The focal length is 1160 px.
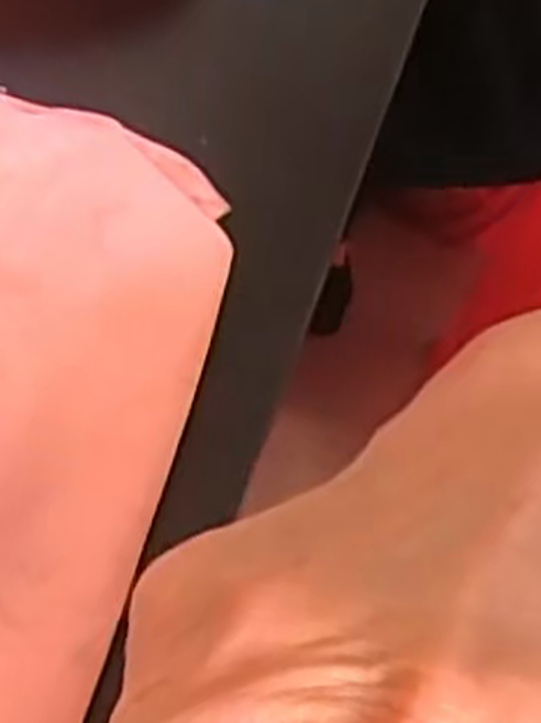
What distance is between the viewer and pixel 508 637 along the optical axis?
140 millimetres

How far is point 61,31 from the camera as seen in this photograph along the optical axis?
0.652 meters

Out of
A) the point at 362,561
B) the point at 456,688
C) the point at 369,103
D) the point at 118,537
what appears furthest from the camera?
the point at 369,103

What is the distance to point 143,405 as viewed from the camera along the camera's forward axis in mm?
248

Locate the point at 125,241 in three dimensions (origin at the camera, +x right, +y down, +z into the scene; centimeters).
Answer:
(-3.5, -2.8, 27.7)

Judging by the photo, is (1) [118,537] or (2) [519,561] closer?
(2) [519,561]

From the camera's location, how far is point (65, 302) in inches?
10.43

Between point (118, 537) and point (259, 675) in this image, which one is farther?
point (118, 537)

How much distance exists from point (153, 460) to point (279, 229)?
1.855 ft

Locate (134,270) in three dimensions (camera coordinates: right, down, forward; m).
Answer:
(-0.032, -0.021, 0.273)

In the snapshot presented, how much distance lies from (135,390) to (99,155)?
0.070m

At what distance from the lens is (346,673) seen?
0.136 m

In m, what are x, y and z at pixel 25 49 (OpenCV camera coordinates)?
(-0.142, -0.180, 0.674)

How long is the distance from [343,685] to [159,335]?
139mm

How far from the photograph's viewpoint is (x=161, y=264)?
275 mm

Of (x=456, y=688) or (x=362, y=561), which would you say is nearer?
(x=456, y=688)

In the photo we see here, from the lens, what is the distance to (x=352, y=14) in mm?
662

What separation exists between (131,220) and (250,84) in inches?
17.34

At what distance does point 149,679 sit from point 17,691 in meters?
0.056

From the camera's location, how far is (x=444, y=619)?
14.3 centimetres

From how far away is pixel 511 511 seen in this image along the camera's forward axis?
167mm

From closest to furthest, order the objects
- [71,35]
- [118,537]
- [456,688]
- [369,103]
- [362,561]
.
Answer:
[456,688], [362,561], [118,537], [71,35], [369,103]
